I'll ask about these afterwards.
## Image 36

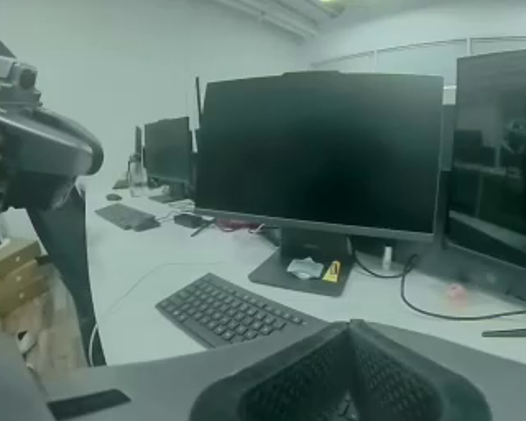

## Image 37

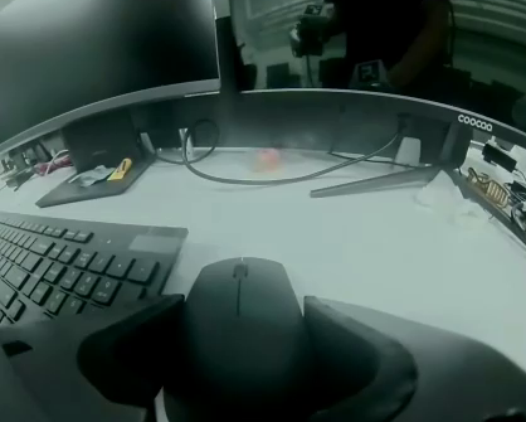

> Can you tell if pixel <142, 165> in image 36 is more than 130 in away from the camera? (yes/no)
No
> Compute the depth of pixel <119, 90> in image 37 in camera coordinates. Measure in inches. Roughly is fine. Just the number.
8
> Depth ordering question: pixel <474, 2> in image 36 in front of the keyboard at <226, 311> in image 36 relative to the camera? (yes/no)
No
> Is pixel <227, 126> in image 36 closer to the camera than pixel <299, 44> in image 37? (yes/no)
No
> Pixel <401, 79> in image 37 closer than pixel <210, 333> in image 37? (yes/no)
No
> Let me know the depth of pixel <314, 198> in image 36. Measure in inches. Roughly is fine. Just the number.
19
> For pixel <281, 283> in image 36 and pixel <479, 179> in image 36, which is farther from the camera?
pixel <281, 283> in image 36
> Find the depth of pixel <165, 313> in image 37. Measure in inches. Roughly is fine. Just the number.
3
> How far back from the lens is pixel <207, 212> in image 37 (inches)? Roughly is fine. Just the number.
8
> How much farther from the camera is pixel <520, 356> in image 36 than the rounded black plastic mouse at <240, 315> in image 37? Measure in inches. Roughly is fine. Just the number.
4
